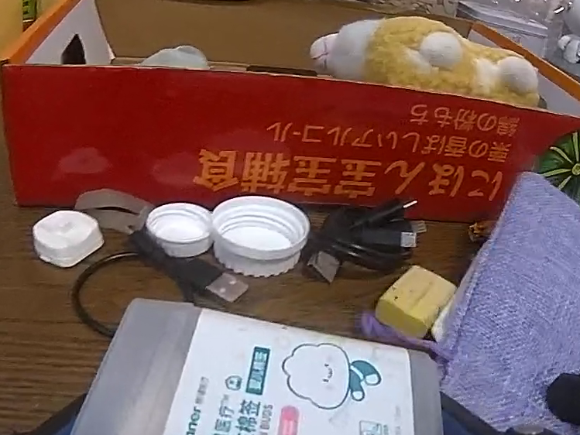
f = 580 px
Input: If this photo were placed immediately to the right of another photo, would the yellow plush toy be closer to the join than to this photo's outer edge?
Output: no
Input: If the camera had to dodge the yellow plush toy, which way should it dodge, right or left?
Output: left
